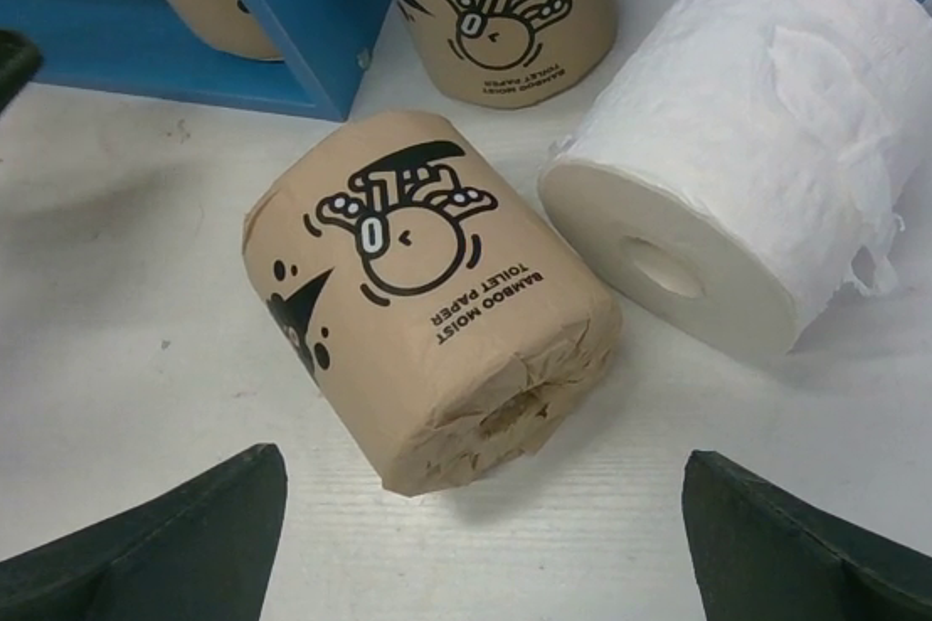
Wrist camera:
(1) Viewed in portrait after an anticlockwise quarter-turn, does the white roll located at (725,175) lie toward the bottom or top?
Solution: top
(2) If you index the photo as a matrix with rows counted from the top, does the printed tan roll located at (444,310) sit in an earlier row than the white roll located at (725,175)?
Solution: no
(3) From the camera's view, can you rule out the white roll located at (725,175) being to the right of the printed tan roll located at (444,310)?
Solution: no
